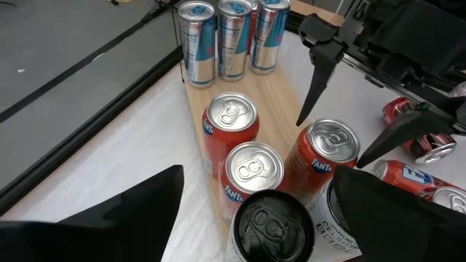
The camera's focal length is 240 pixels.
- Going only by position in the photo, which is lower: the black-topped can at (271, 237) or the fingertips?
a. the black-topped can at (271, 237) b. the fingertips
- a.
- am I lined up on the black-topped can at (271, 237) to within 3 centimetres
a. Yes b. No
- b.
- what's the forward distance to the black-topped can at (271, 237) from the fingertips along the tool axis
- 2.3 centimetres.
